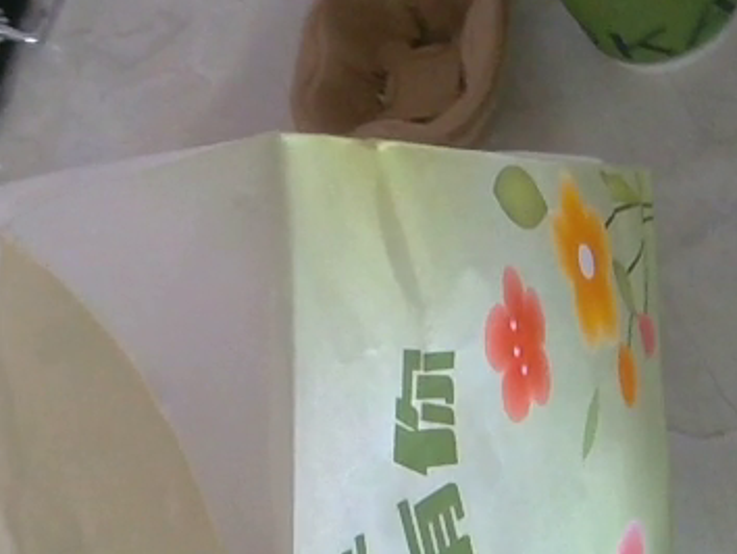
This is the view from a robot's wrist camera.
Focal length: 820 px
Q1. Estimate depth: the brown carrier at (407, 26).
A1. 428 mm

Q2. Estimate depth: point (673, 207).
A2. 369 mm

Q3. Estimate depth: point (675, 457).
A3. 341 mm

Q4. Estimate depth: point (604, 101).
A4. 396 mm

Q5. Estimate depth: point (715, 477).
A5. 333 mm

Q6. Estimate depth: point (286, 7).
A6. 506 mm

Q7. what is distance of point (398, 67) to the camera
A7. 436 mm

